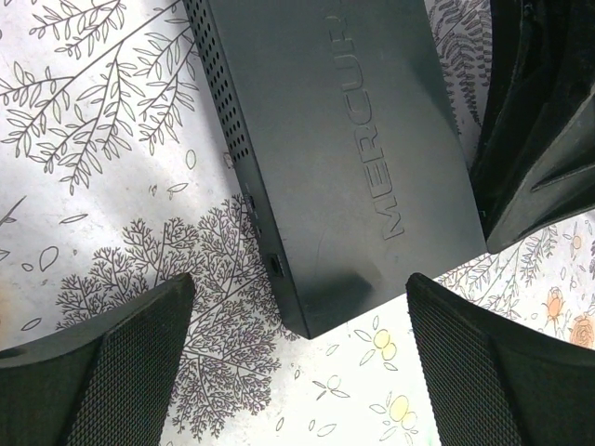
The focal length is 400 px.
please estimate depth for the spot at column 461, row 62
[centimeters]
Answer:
22.3 cm
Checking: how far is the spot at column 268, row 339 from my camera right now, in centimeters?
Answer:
16.7 cm
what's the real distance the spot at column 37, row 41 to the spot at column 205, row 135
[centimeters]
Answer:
6.2 cm
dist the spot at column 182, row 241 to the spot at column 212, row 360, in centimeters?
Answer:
4.8 cm
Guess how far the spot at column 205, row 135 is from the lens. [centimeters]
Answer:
15.9 cm
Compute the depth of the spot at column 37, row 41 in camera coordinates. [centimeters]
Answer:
13.6 cm
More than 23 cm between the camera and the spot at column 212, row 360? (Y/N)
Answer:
N
